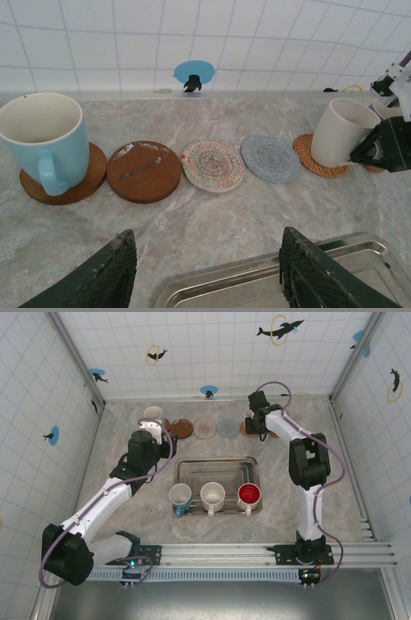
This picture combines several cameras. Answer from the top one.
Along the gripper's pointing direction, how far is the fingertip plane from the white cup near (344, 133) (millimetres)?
About 283 millimetres.
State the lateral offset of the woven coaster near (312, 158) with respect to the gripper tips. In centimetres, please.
19.7 centimetres to the right.
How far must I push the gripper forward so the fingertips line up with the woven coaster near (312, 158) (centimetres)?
Still 33.8 centimetres.
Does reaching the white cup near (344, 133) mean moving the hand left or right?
Right, as far as I can tell.
